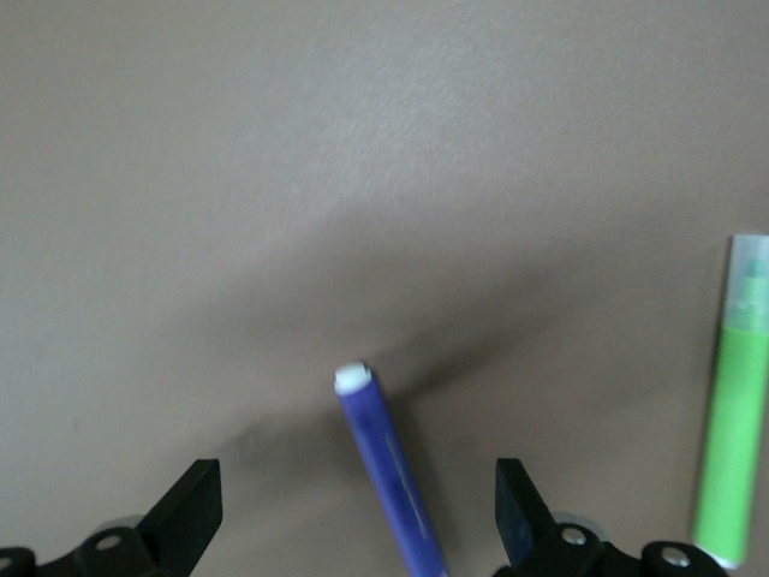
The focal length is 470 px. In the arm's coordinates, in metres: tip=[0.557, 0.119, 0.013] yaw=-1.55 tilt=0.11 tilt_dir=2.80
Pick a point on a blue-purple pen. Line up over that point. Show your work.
Blue-purple pen: at (387, 463)
Spot straight below the gripper: (362, 450)
Offset right in the picture: about 0.010 m
Offset up in the picture: about -0.005 m
Picture right, in the arm's axes = (cos(yaw), sin(yaw)) = (cos(-1.55), sin(-1.55)) = (0.021, -1.000)
Picture up, in the arm's axes = (-sin(yaw), cos(yaw)) = (1.000, 0.021)
Move = offset right * picture right + offset up * picture up = 0.010 * (0.021, -1.000) + (-0.005) * (1.000, 0.021) = (-0.005, -0.010) m
New position = tip + move = (0.557, 0.119) + (-0.005, -0.010) = (0.552, 0.109) m
Distance to move = sqrt((-0.005)^2 + (-0.010)^2) = 0.011 m
Lined up to begin with (within 0.02 m)? 0.011 < 0.02, so yes
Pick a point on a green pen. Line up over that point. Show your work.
Green pen: at (735, 409)
Spot straight below the gripper: (362, 450)
Offset right in the picture: about 0.140 m
Offset up in the picture: about 0.014 m
Picture right, in the arm's axes = (cos(yaw), sin(yaw)) = (cos(-1.55), sin(-1.55)) = (0.021, -1.000)
Picture up, in the arm's axes = (-sin(yaw), cos(yaw)) = (1.000, 0.021)
Move = offset right * picture right + offset up * picture up = 0.140 * (0.021, -1.000) + 0.014 * (1.000, 0.021) = (0.017, -0.140) m
New position = tip + move = (0.557, 0.119) + (0.017, -0.140) = (0.574, -0.021) m
Distance to move = sqrt(0.017^2 + (-0.140)^2) = 0.141 m
Lined up to begin with (within 0.02 m)? 0.141 >= 0.02, so no
